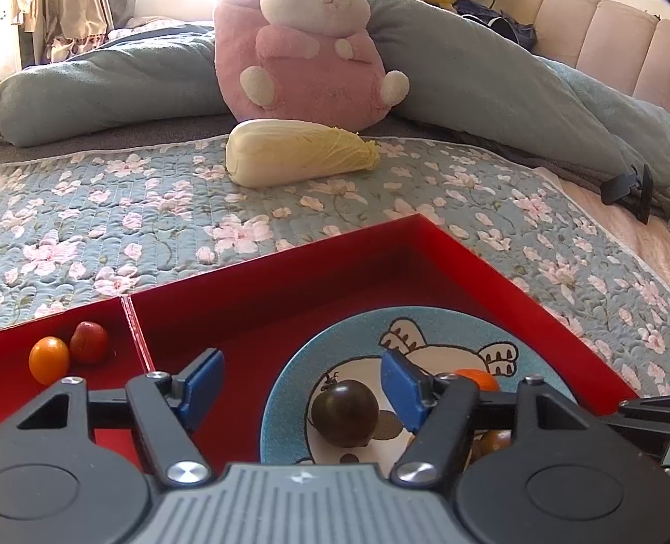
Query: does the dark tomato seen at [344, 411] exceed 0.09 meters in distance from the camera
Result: yes
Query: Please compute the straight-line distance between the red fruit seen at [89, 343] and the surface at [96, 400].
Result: about 0.167 meters
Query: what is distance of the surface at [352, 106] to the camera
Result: about 0.587 meters
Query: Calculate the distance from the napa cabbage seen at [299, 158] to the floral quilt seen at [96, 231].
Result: about 0.246 meters
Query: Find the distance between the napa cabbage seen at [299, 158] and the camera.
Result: about 0.446 meters
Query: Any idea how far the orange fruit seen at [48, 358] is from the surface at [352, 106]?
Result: about 0.551 meters
